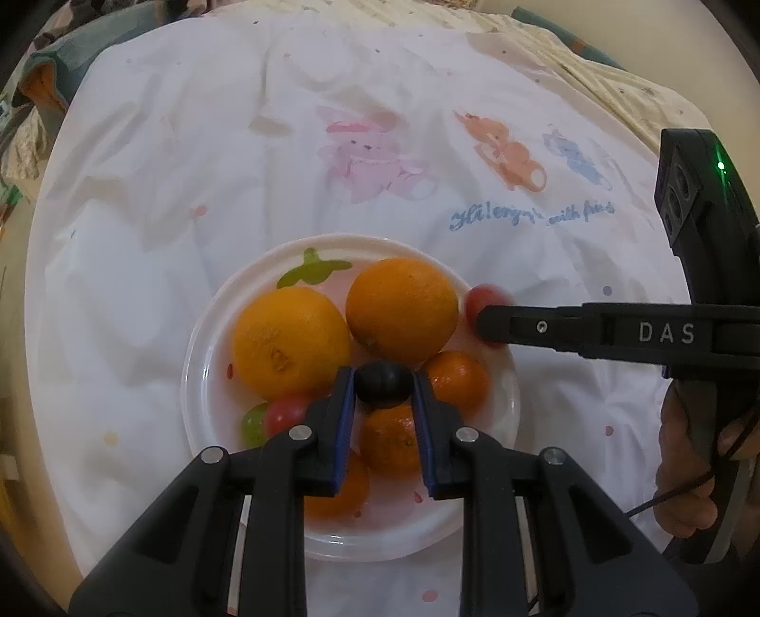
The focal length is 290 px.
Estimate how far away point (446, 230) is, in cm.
22.5
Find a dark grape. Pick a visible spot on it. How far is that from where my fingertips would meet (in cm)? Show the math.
Where the fingertips would meet: pixel (381, 381), depth ~ 13.1 cm
Dark grape: pixel (383, 383), depth ~ 11.0 cm
Forward = object depth - fingertip depth = 11.0 - 13.1 = -2.1 cm
Right of the fingertips ~ 0.1 cm
Down from the fingertips ~ -0.4 cm
Straight-line distance = sqrt(forward**2 + right**2 + down**2) = sqrt((-2.1)**2 + 0.1**2 + (-0.4)**2) = 2.1 cm
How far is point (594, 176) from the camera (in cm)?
31.2
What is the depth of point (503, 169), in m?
0.279
